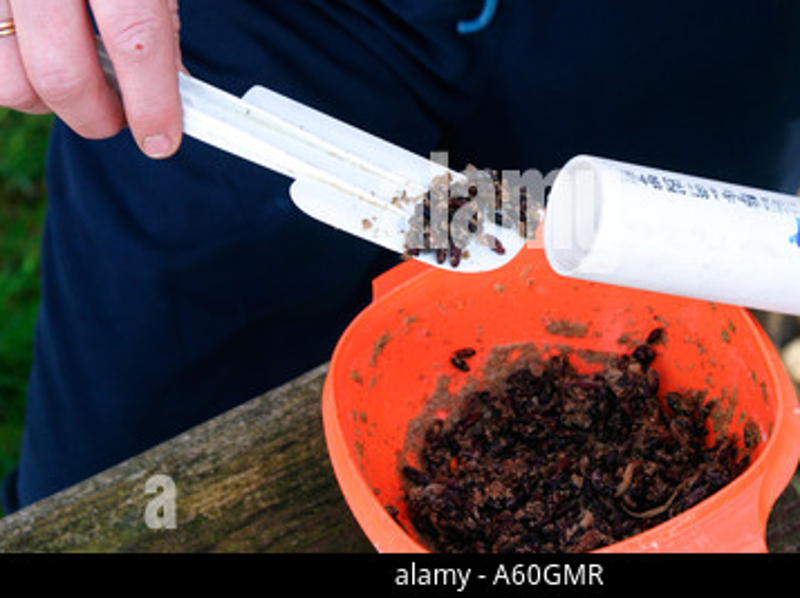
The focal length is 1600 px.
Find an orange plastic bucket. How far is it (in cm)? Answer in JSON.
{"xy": [529, 312], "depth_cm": 72.2}
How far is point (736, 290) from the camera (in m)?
0.609
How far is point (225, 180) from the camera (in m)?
0.743
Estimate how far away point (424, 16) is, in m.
0.732
